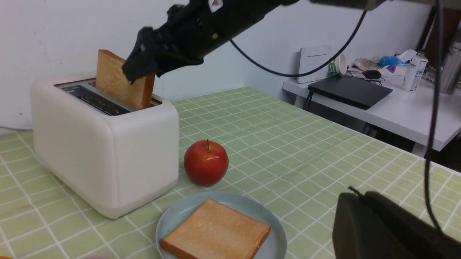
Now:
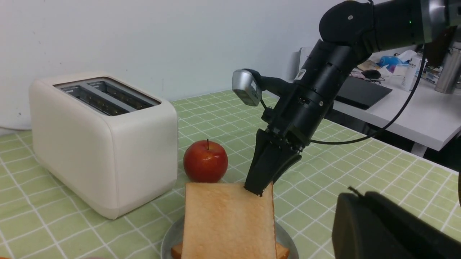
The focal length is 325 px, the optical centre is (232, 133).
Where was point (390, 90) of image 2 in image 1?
[391, 90]
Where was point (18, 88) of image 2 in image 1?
[19, 88]
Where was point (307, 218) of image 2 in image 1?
[308, 218]
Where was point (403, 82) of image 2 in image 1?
[404, 82]
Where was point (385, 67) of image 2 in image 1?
[386, 68]
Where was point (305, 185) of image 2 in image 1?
[306, 185]
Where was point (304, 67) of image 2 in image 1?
moved
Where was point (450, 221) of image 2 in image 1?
[451, 221]
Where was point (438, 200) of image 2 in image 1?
[439, 201]
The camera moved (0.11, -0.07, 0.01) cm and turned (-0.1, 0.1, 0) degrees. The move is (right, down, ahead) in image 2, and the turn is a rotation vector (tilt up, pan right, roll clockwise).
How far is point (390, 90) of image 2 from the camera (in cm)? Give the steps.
Match in image 1: (391, 90)
Lens distortion: small
Corrected for the turn = (391, 90) rotated by (0.1, -0.1, 0) degrees = (390, 89)
Parallax in y = 89 - 90 = -1 px, too small to triangulate
Depth by eye ≈ 144.9 cm
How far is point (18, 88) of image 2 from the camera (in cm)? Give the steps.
Match in image 1: (19, 88)
Lens distortion: small
Corrected for the turn = (19, 88) rotated by (0.1, -0.1, 0) degrees = (18, 87)
Parallax in y = 87 - 88 = -1 px, too small to triangulate
Depth by eye ≈ 65.0 cm
